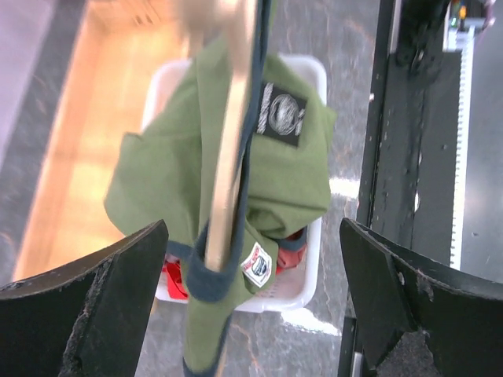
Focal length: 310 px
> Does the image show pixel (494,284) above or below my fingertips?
below
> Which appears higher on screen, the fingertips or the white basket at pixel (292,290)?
the fingertips
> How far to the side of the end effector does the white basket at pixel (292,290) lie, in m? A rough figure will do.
right by 0.05 meters
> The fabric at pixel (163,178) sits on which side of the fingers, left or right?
left
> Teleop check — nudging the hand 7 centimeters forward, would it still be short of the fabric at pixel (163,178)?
yes
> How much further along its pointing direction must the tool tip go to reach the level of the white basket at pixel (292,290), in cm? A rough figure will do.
about 7 centimeters
